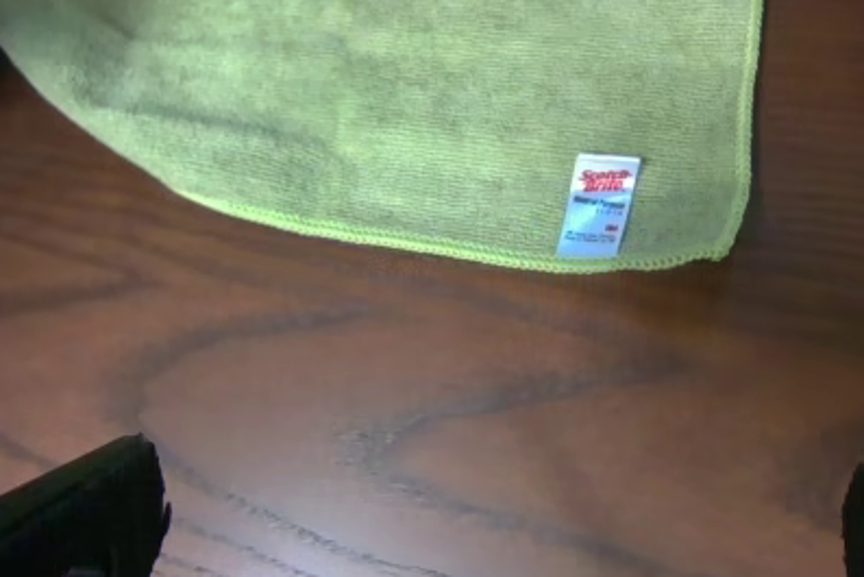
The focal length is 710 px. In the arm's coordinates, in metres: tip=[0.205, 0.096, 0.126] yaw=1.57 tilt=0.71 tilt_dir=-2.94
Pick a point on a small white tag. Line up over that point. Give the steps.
Small white tag: pixel (606, 173)
Spot straight below the gripper: (573, 466)
Offset right in the picture ≈ 0.014 m
Offset up in the picture ≈ 0.095 m
Picture right, in the arm's axes = (cos(yaw), sin(yaw)) = (cos(1.57), sin(1.57)) = (0.001, 1.000)
Picture up, in the arm's axes = (-sin(yaw), cos(yaw)) = (-1.000, 0.001)
Move = offset right × picture right + offset up × picture up = 0.014 × (0.001, 1.000) + 0.095 × (-1.000, 0.001) = (-0.095, 0.014) m
New position = tip + move = (0.205, 0.096) + (-0.095, 0.014) = (0.110, 0.110) m
Length of the move = √((-0.095)² + 0.014²) = 0.096 m
Lined up before the move (within 0.02 m)? 0.096 ≥ 0.02, so no
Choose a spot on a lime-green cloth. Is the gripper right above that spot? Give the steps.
Lime-green cloth: pixel (349, 33)
Spot straight below the gripper: (573, 466)
Offset right in the picture ≈ -0.081 m
Offset up in the picture ≈ 0.155 m
Picture right, in the arm's axes = (cos(yaw), sin(yaw)) = (cos(1.57), sin(1.57)) = (0.001, 1.000)
Picture up, in the arm's axes = (-sin(yaw), cos(yaw)) = (-1.000, 0.001)
Move = offset right × picture right + offset up × picture up = -0.081 × (0.001, 1.000) + 0.155 × (-1.000, 0.001) = (-0.155, -0.081) m
New position = tip + move = (0.205, 0.096) + (-0.155, -0.081) = (0.050, 0.015) m
Length of the move = √((-0.155)² + (-0.081)²) = 0.175 m
Lined up (within 0.02 m)? 0.175 ≥ 0.02, so no
